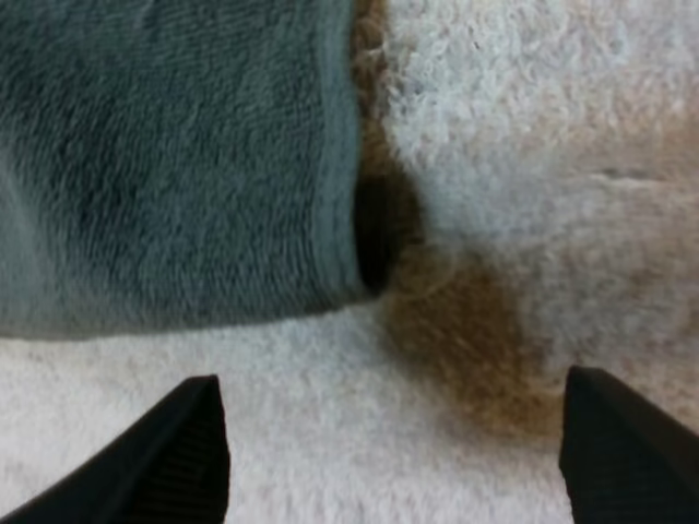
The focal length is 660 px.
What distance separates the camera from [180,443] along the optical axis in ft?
0.292

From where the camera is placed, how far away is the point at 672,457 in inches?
3.33

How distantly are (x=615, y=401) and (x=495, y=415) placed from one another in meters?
0.048

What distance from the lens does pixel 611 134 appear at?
129mm

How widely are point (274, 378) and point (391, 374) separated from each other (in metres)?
0.034

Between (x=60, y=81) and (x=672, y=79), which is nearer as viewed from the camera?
(x=672, y=79)

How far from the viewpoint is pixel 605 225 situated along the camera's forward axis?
0.132m

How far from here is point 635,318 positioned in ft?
0.436

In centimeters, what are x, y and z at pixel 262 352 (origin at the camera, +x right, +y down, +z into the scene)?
(-2.5, 2.1, 17.6)

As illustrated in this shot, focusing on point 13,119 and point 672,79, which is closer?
point 672,79

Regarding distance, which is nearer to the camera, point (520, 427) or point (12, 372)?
point (520, 427)

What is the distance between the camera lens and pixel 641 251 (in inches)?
5.12

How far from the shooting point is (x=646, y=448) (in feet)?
0.295

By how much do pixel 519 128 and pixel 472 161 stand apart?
0.012 m

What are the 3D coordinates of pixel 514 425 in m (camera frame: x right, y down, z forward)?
(0.035, 0.034, 0.147)

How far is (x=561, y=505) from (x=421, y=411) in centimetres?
3.6

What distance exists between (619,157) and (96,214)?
0.408ft

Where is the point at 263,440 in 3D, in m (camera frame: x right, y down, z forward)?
(-0.025, 0.045, 0.180)

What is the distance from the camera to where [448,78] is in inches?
5.49

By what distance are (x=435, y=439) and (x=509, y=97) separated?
79mm

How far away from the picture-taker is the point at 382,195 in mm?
151
